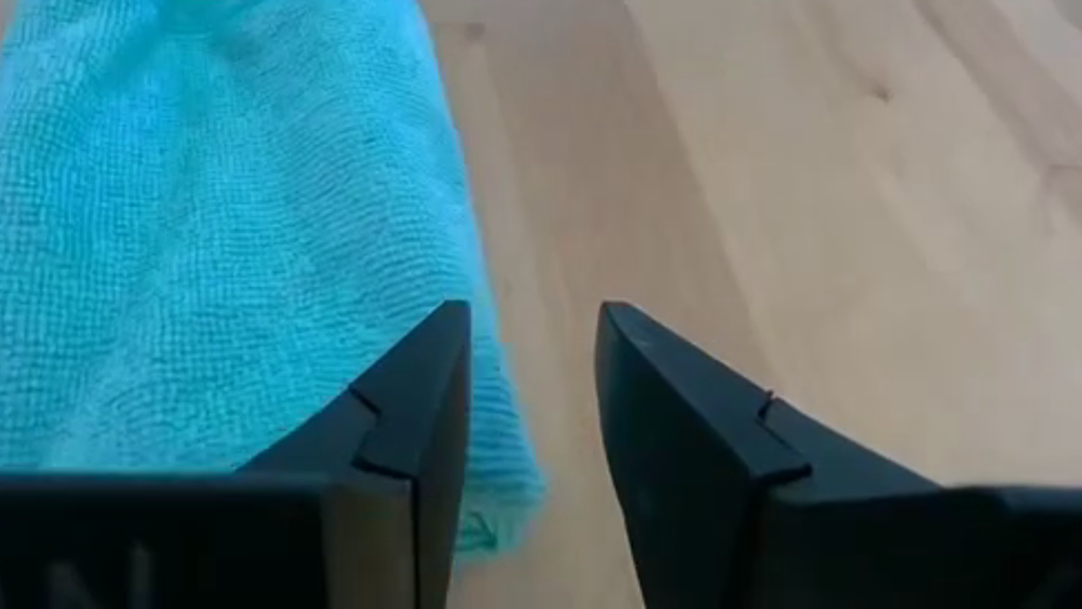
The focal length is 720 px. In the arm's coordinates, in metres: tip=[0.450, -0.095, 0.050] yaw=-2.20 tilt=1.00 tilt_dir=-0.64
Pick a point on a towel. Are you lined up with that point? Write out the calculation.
Towel: pixel (209, 234)
Spot straight below the gripper: (526, 403)
Gap right in the picture ≈ -0.067 m
Gap up in the picture ≈ 0.041 m
Picture right, in the arm's axes = (cos(yaw), sin(yaw)) = (cos(-2.20), sin(-2.20)) = (-0.589, -0.808)
Picture up, in the arm's axes = (-sin(yaw), cos(yaw)) = (0.808, -0.589)
Move = gap right × picture right + gap up × picture up = -0.067 × (-0.589, -0.808) + 0.041 × (0.808, -0.589) = (0.073, 0.030) m
New position = tip + move = (0.450, -0.095) + (0.073, 0.030) = (0.523, -0.065) m
Length of the move = √(0.073² + 0.030²) = 0.079 m
Lined up (within 0.02 m)? 0.079 ≥ 0.02, so no
